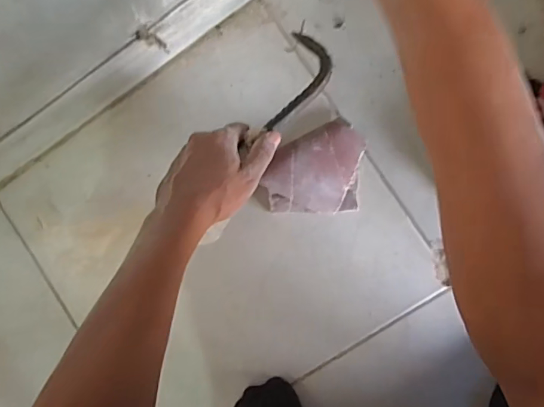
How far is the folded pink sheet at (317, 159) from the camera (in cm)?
51.6
